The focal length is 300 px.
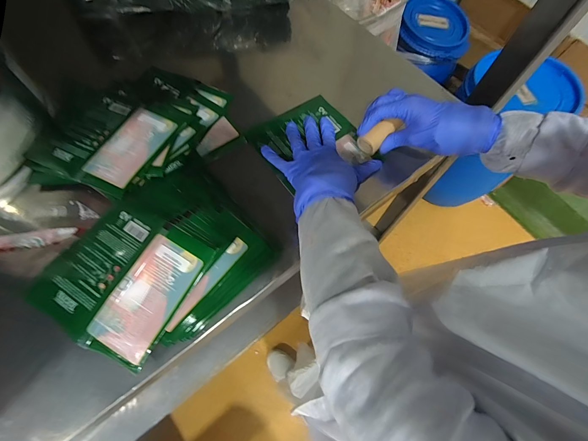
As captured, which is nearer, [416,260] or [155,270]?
[155,270]

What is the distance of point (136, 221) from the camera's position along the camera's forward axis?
1.088 feet

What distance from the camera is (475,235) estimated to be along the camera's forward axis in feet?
4.467

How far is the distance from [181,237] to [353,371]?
21.3 cm

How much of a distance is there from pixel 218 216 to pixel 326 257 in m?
0.141

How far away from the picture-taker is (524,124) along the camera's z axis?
1.039 ft

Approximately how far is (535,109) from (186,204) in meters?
1.116

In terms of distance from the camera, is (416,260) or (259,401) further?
(416,260)

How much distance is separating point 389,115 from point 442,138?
69 mm

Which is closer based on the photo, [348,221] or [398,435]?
[398,435]

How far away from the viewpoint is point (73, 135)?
38.9cm

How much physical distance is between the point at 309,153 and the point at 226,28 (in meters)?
0.367

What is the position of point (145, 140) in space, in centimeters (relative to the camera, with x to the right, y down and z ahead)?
(-19.1, -10.2, 37.8)

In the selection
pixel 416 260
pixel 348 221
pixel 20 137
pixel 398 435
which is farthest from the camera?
pixel 416 260

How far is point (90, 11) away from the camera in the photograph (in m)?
0.511

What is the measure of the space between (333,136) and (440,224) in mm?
1160

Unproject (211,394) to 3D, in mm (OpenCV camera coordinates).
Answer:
(-279, 588, 999)

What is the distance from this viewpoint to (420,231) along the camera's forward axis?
136.4cm

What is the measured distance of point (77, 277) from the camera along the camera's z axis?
308mm

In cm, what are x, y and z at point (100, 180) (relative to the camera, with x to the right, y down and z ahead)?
(-23.4, -4.9, 35.7)

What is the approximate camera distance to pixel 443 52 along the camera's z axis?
3.481 feet

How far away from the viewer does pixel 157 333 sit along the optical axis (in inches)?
11.25

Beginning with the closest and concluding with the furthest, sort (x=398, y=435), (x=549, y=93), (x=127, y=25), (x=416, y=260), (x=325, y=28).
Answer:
(x=398, y=435) < (x=127, y=25) < (x=325, y=28) < (x=549, y=93) < (x=416, y=260)
